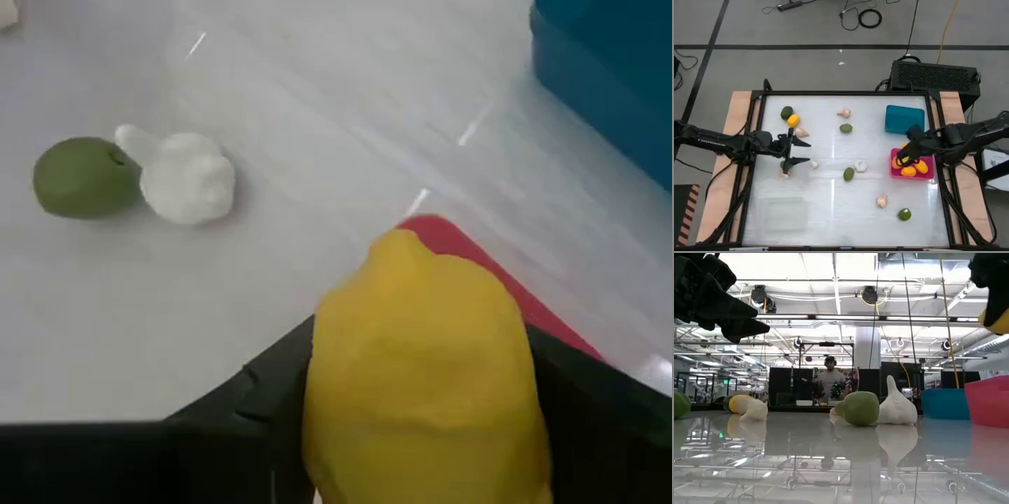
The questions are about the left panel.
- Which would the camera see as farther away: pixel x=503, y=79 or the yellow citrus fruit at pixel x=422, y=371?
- It's pixel x=503, y=79.
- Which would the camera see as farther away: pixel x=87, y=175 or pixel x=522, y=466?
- It's pixel x=87, y=175.
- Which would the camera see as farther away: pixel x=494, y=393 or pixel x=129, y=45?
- It's pixel x=129, y=45.
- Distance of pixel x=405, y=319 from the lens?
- Estimated at 77 mm.
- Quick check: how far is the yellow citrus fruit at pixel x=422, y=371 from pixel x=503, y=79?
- Somewhere around 237 mm.
